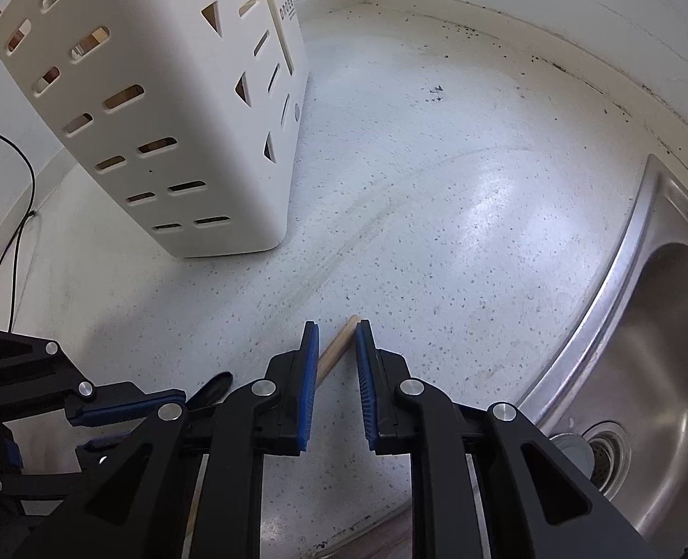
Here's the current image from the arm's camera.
Input: Please report the distance between the lens and the spot at (577, 225). In centimetres, please. Digits only.
Output: 14
Input: Tell me the distance between the camera and the spot at (467, 339). In centimetres, please. Digits only.
Output: 12
Input: Find which of the spot at (458, 79) and the spot at (193, 427) lies farther from the camera.
Output: spot at (458, 79)
Input: Which is the more faraway one, the spot at (92, 325) or the spot at (405, 329)?
Output: spot at (92, 325)
Input: How far does the camera sit from the spot at (276, 20)? In centimetres, please. Digits only.
Output: 14
Input: How far is the spot at (193, 427) away from the spot at (276, 20)? In centimetres, please. Digits only.
Output: 22
